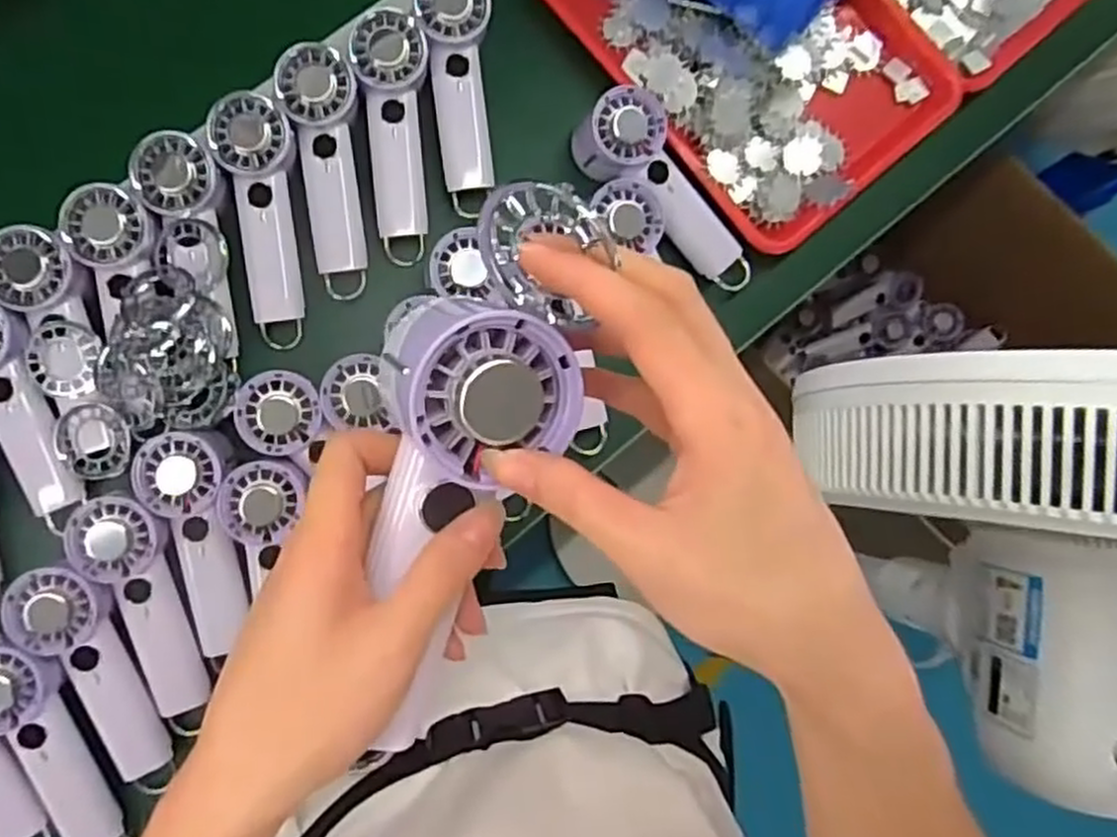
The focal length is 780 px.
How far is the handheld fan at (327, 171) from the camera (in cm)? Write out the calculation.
Edge pixels: (301, 43), (361, 294)
Actual size ≈ 21.2 cm
Size in pixels = sqrt((361 - 301)^2 + (294 - 43)^2) = 258 px
Distance = focal length * actual size / size in pixels = 780 * 21.2 / 258 = 64.1 cm
